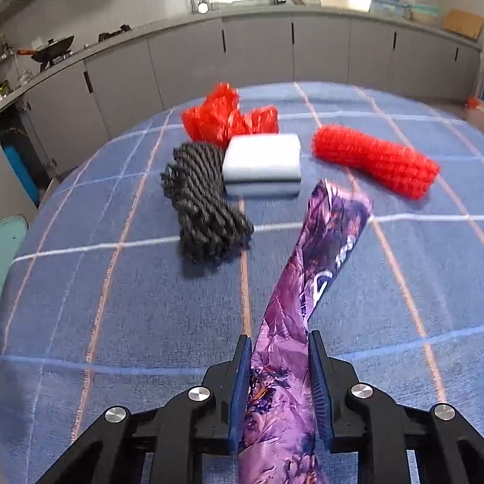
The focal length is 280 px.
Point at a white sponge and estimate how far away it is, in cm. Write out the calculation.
Pixel: (262, 163)
Opposite edges: (222, 168), (301, 165)
Size in the image = sqrt((301 - 222)**2 + (168 - 165)**2) = 79 px
Physical size ~ 5.5 cm
Depth = focal length * physical size / size in the image = 280 * 5.5 / 79 = 19.5 cm
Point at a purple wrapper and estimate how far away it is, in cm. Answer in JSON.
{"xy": [302, 319], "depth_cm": 12.4}
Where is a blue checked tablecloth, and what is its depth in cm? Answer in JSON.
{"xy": [459, 292], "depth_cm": 14.2}
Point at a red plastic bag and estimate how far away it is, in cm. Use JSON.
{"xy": [226, 116], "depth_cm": 21.6}
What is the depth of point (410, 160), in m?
0.18
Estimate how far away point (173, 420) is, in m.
0.06
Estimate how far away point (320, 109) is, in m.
0.30
